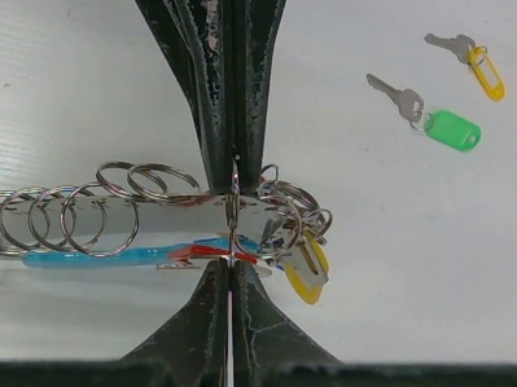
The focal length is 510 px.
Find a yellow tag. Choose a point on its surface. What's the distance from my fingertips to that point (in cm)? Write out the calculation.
Where the fingertips would meet: pixel (232, 269), depth: about 14.9 cm
Yellow tag: pixel (481, 65), depth: about 41.4 cm
Ahead = object depth - fingertip depth = 41.4 - 14.9 = 26.5 cm
Right of the fingertips: about 20.2 cm
Down from the fingertips: about -13.8 cm
Total distance = sqrt(ahead^2 + right^2 + down^2) = sqrt(26.5^2 + 20.2^2 + (-13.8)^2) = 36.1 cm
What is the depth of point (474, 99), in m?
0.41
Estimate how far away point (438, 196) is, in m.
0.37
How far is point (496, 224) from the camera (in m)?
0.39
